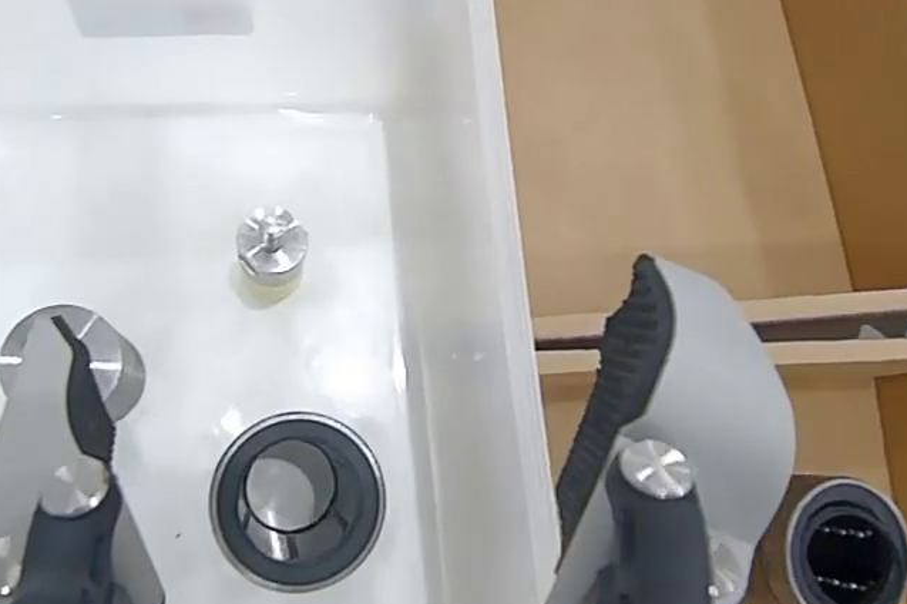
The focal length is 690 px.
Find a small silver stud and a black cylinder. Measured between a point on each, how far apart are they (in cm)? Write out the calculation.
Small silver stud: pixel (271, 250), depth ≈ 23.7 cm
Black cylinder: pixel (850, 559), depth ≈ 23.8 cm
Offset across the image ≈ 23.4 cm
Depth offset = 23.8 - 23.7 = 0.1 cm
Distance = √(offset across the image² + depth offset²) = √(23.4² + 0.1²) = 23.4 cm
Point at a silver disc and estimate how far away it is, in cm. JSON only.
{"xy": [127, 378], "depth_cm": 23.7}
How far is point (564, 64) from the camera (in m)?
0.325
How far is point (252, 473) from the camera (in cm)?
21.2
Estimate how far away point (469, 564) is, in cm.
25.4
